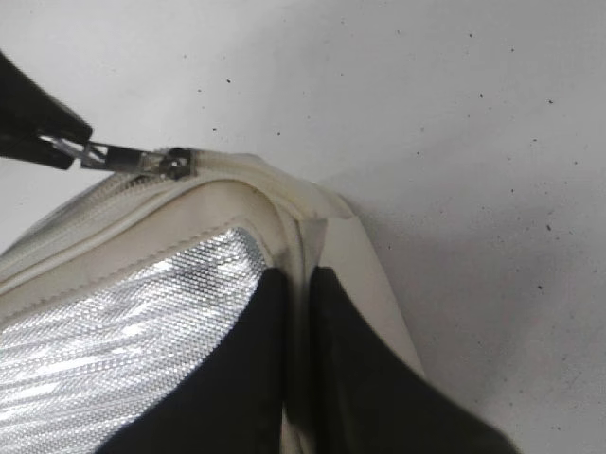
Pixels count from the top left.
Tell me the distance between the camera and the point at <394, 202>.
8.9 inches

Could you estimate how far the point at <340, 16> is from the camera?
9.1 inches

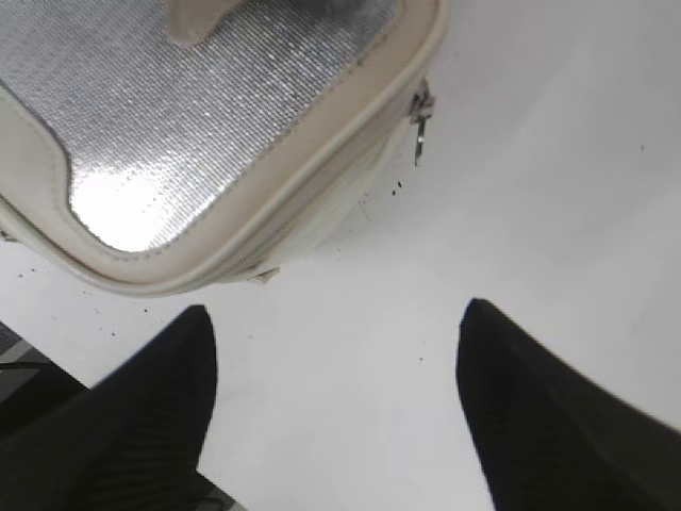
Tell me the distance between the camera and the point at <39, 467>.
2.5 inches

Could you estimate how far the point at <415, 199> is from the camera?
10.5 inches

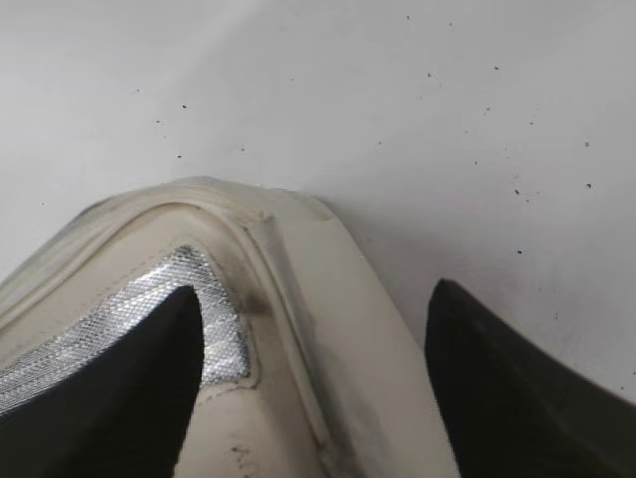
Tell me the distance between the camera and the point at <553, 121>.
8.1 inches

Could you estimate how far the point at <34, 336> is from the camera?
6.0 inches

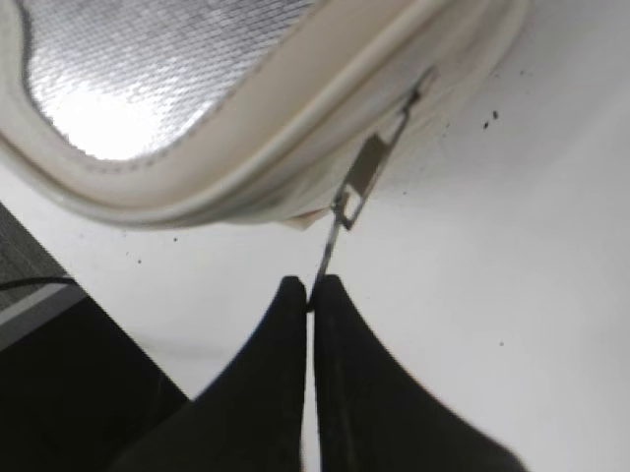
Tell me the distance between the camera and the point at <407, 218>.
7.9 inches

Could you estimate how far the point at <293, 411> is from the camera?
2.7 inches

